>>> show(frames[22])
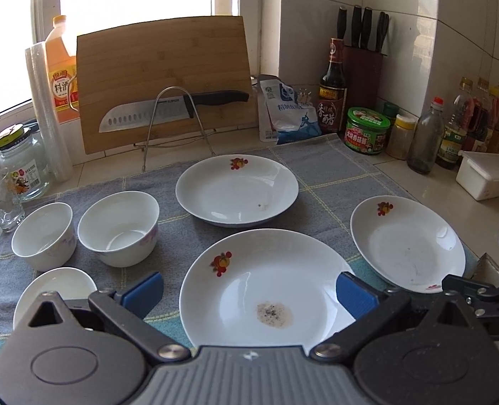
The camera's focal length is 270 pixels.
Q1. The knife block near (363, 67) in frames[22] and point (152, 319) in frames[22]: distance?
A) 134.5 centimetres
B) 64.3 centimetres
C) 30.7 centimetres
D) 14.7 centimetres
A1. B) 64.3 centimetres

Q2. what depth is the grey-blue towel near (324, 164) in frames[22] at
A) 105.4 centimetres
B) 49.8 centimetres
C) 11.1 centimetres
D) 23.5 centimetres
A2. B) 49.8 centimetres

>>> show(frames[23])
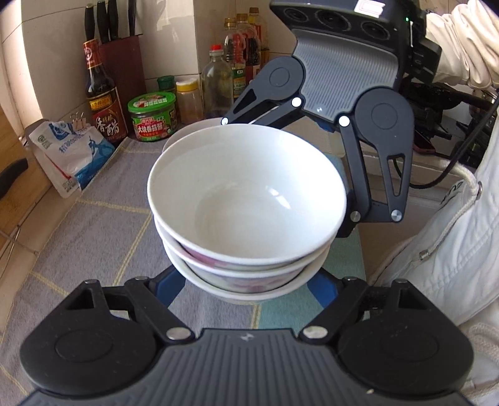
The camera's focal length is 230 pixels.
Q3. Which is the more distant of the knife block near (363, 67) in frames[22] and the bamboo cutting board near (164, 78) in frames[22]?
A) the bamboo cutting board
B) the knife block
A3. B) the knife block

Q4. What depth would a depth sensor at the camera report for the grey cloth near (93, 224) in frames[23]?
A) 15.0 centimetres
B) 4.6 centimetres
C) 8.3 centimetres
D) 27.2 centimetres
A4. D) 27.2 centimetres

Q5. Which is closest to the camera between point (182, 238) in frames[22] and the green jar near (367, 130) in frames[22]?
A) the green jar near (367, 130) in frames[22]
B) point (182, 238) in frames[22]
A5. B) point (182, 238) in frames[22]

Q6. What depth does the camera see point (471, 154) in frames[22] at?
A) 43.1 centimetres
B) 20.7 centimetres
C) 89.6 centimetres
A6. A) 43.1 centimetres

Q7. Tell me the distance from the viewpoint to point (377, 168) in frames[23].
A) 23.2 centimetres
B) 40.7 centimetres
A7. B) 40.7 centimetres

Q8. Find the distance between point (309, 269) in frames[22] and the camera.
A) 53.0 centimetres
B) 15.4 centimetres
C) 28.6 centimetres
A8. C) 28.6 centimetres

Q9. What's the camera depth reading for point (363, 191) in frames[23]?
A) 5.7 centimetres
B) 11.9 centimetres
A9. B) 11.9 centimetres

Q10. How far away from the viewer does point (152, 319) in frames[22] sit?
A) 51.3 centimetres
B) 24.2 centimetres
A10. B) 24.2 centimetres

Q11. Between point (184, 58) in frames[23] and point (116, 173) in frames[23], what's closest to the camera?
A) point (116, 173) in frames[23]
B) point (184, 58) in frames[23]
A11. A) point (116, 173) in frames[23]

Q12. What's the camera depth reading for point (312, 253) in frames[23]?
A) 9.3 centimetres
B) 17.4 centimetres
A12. A) 9.3 centimetres

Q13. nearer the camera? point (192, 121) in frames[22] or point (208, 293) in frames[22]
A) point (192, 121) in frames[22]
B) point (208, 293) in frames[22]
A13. B) point (208, 293) in frames[22]

